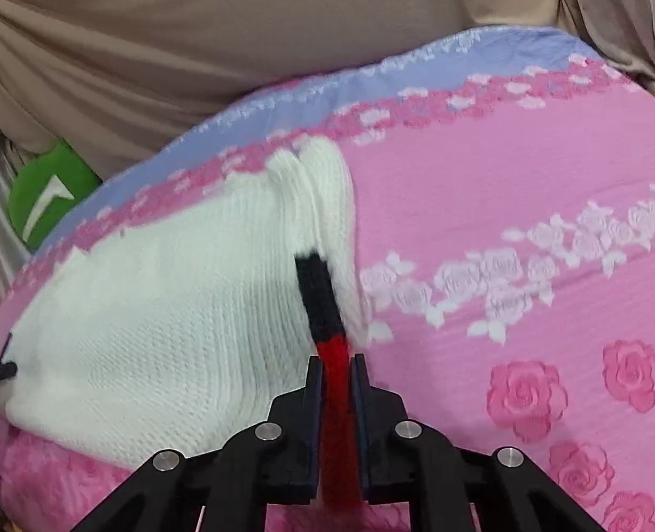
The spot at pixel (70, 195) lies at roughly seventy-two centimetres from the camera.
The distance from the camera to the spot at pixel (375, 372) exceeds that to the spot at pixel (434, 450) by nine centimetres.
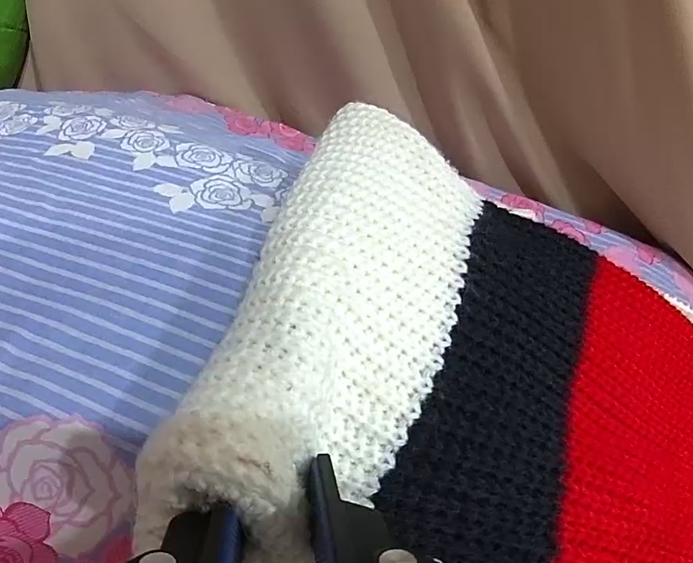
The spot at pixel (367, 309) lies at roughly thirteen centimetres from the camera.
